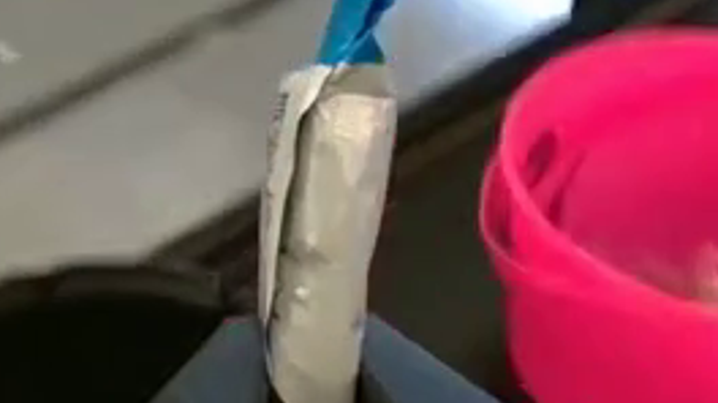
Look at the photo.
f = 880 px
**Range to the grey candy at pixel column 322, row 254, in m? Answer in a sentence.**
The distance between the camera and the grey candy at pixel column 322, row 254 comes out to 0.085 m.

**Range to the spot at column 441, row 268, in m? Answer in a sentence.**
The distance between the camera and the spot at column 441, row 268 comes out to 0.446 m.

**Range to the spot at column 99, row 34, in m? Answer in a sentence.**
The distance between the camera and the spot at column 99, row 34 comes out to 2.082 m.

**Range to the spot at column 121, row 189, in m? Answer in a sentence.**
The distance between the camera and the spot at column 121, row 189 comes out to 1.702 m.

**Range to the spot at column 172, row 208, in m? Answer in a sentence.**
The distance between the camera and the spot at column 172, row 208 comes out to 1.669 m.

